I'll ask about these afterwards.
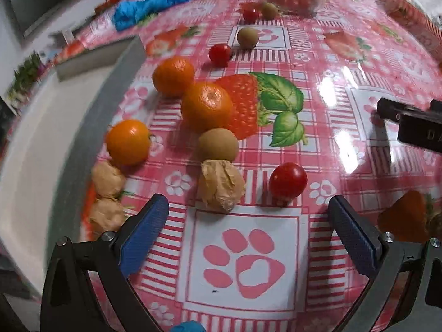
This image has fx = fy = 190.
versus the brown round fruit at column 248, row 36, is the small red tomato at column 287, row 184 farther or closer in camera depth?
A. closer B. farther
A. closer
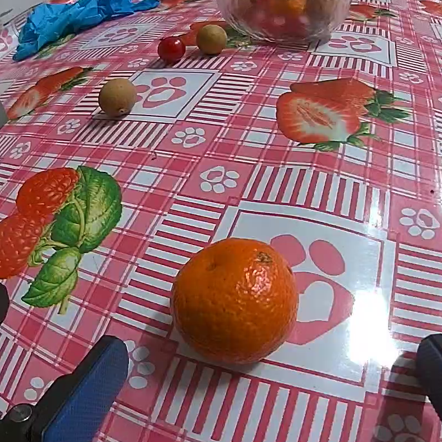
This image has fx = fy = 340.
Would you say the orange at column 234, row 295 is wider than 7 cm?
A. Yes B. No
B. No
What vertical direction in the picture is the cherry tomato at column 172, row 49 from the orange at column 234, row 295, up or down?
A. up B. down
A. up
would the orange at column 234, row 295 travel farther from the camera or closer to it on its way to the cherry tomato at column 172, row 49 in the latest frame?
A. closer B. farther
B. farther
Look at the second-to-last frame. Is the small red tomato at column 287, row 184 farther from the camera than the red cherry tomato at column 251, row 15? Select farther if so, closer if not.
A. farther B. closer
B. closer
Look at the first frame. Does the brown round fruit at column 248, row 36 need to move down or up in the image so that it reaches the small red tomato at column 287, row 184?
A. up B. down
B. down
